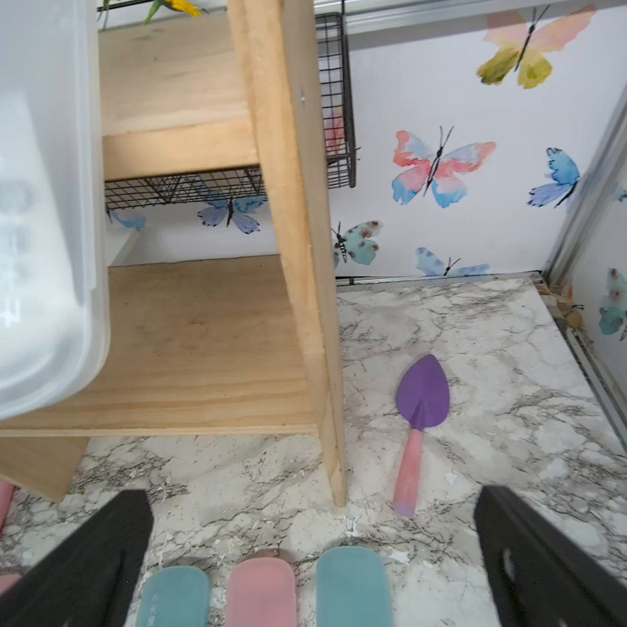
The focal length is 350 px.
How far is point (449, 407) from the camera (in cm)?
49.7
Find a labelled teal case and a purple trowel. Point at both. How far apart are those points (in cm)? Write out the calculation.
Labelled teal case: pixel (354, 599), depth ≈ 36.7 cm
Purple trowel: pixel (424, 390), depth ≈ 50.9 cm
Gap across the image ≈ 21.3 cm
Depth gap = 50.9 − 36.7 = 14.2 cm
Straight-line distance = √(gap across the image² + depth gap²) = √(21.3² + 14.2²) = 25.6 cm
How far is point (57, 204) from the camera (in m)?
0.11
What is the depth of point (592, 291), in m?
0.58
